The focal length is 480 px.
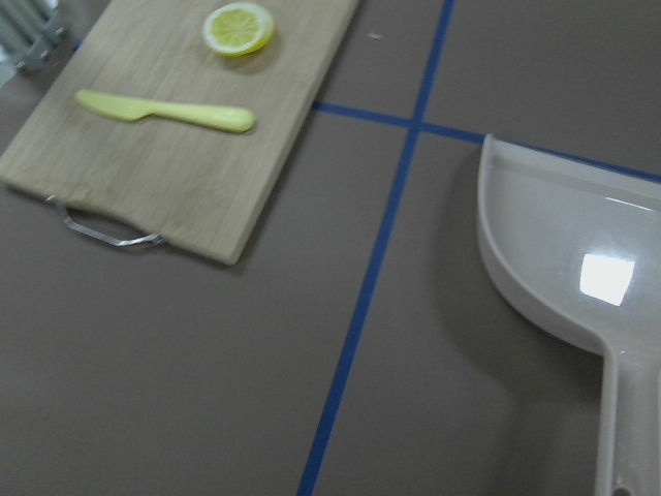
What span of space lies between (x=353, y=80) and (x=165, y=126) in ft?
0.580

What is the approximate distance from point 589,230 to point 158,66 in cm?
40.7

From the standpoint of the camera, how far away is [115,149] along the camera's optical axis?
1.394ft

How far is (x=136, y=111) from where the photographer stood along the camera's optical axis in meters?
0.438

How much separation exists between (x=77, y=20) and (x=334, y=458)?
1.644ft

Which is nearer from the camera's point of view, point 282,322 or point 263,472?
point 263,472

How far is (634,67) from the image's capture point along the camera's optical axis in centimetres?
42.7

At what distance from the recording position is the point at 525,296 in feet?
1.073

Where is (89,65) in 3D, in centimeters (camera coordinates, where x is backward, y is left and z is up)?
(-46.7, 23.5, 18.1)

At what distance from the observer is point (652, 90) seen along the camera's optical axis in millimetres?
417

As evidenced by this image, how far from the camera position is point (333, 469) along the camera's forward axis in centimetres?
32.7

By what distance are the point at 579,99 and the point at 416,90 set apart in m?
0.142

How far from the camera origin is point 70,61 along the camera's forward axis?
472mm

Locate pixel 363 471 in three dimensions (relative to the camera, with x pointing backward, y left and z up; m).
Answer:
(-0.325, -0.022, -0.149)

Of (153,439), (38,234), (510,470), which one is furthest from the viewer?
(38,234)

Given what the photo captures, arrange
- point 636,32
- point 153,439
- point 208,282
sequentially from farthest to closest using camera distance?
point 636,32, point 208,282, point 153,439

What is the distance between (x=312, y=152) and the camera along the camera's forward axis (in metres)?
0.423

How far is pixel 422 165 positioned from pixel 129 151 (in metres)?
0.256

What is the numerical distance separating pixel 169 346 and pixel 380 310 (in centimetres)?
16.3

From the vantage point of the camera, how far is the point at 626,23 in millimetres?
445

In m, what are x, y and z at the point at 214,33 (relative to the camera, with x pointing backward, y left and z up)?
(-0.443, 0.108, 0.201)

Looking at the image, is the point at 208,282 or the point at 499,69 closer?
the point at 208,282
